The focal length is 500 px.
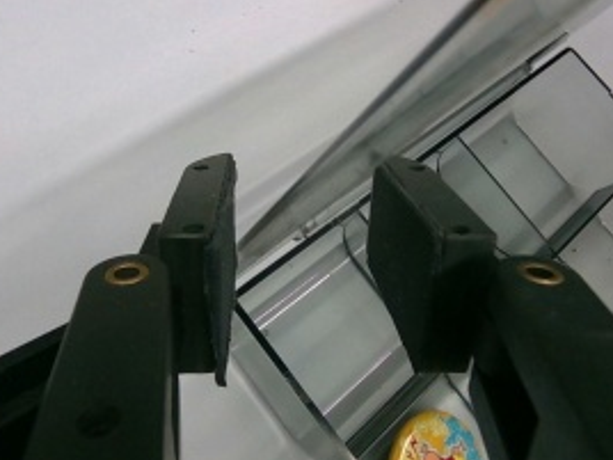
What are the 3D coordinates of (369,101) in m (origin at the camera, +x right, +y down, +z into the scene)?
(0.028, -0.059, 0.230)

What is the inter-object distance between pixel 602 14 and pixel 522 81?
0.16m

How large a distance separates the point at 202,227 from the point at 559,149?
8.40 inches

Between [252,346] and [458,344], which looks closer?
[458,344]

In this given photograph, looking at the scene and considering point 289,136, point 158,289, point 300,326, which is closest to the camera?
point 158,289

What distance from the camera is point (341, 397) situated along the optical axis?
0.18 metres

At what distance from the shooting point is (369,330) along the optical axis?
193 mm

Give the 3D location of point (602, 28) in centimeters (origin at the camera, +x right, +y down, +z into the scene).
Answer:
(17.4, -11.9, 30.3)

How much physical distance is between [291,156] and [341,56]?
0.06 m

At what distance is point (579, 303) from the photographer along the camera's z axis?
0.229 feet

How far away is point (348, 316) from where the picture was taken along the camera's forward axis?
192 millimetres

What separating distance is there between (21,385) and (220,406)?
0.11 m

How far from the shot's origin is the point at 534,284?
0.241 feet

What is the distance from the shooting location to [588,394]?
0.06m

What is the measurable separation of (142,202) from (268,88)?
0.08m

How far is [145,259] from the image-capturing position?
0.260ft

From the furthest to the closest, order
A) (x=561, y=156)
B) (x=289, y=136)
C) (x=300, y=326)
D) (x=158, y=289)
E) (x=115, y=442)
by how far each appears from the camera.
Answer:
(x=561, y=156) > (x=289, y=136) > (x=300, y=326) > (x=158, y=289) > (x=115, y=442)

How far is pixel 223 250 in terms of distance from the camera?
9.0cm

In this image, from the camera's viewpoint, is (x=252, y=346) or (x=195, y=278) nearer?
(x=195, y=278)

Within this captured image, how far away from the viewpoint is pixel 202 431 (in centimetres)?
16.4

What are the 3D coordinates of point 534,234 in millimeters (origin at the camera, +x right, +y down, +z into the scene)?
(90, 2, 204)

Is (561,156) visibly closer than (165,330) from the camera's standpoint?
No

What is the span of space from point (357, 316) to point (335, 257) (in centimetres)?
2.4
